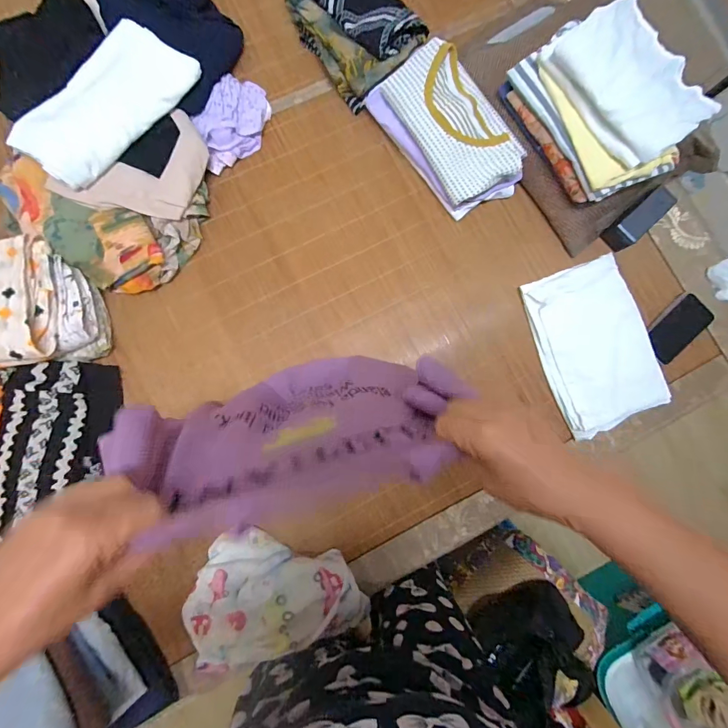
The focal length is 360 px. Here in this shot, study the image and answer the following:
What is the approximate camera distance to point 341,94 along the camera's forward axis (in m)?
0.677

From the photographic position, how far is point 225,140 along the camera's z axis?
658 mm

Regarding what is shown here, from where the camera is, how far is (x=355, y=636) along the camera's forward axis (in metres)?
0.621

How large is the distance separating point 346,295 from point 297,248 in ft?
0.430

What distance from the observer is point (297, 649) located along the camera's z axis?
591mm

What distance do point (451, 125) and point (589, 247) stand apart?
0.349 meters

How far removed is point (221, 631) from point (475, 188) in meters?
0.847

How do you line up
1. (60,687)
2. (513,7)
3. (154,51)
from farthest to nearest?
1. (513,7)
2. (154,51)
3. (60,687)

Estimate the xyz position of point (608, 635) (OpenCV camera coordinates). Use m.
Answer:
(0.570, 0.622, 0.858)

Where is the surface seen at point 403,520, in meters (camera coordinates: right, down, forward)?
(0.076, 0.282, 0.683)

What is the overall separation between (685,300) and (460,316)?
0.429 meters

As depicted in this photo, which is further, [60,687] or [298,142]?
[298,142]

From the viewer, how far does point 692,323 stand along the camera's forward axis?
2.179ft

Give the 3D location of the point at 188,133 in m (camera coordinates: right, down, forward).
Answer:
(-0.310, -0.414, 0.630)

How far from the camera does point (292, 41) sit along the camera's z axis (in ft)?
2.283

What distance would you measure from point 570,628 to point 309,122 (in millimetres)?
1208

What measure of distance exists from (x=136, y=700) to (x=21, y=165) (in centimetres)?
88.6

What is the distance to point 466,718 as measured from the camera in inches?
11.62

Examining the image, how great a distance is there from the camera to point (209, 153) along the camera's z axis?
661mm

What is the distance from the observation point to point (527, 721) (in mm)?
768

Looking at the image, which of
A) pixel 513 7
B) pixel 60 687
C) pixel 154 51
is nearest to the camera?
pixel 60 687

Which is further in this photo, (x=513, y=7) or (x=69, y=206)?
(x=513, y=7)

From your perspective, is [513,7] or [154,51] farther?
[513,7]
